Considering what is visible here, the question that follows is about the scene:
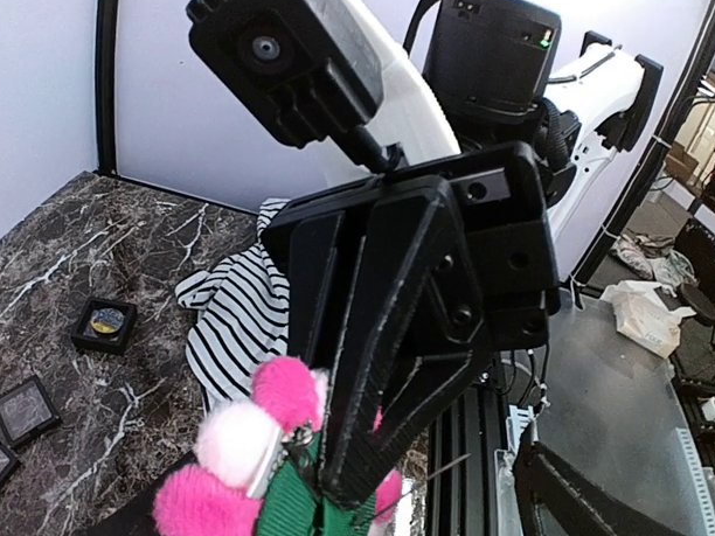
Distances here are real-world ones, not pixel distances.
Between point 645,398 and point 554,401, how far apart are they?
0.765ft

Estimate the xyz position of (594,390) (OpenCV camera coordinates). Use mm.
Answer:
(385, 200, 554)

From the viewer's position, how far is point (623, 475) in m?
0.435

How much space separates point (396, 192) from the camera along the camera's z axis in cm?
11.7

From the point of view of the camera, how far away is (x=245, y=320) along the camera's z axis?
0.462 meters

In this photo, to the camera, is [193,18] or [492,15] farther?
[492,15]

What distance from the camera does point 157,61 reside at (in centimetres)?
59.4

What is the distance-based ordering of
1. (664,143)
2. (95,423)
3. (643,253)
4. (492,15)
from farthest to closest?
(643,253), (664,143), (95,423), (492,15)

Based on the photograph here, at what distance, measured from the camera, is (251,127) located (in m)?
0.654

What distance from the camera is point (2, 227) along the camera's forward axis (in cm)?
47.4

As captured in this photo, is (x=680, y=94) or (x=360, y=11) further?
(x=680, y=94)

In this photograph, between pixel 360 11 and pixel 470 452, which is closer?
pixel 360 11

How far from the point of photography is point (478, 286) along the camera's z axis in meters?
0.127

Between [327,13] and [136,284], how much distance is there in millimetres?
515

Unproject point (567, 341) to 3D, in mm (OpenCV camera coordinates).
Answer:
(368, 130, 630)

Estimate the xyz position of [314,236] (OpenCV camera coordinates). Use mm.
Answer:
(-13, -10, 122)

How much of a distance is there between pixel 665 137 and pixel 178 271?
0.824 meters

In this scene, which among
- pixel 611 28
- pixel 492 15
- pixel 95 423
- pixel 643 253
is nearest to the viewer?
pixel 492 15

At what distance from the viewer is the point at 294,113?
10.4cm

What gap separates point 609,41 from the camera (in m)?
0.315

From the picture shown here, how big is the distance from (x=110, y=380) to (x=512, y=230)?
440mm

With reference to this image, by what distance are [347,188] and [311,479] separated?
0.100 metres

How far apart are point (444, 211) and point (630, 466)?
59.8 centimetres
